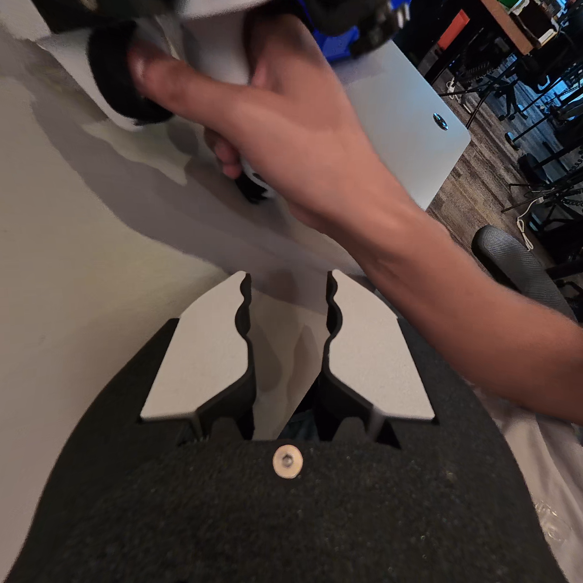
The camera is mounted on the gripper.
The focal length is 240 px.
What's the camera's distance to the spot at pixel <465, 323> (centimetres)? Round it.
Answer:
roughly 17 cm
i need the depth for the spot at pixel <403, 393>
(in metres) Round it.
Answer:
roughly 0.07 m
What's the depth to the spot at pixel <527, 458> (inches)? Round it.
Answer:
roughly 9 in
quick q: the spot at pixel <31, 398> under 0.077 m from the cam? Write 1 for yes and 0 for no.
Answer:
0
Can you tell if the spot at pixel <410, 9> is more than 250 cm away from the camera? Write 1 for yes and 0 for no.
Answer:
0
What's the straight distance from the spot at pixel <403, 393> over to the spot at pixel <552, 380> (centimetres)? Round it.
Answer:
roughly 22 cm
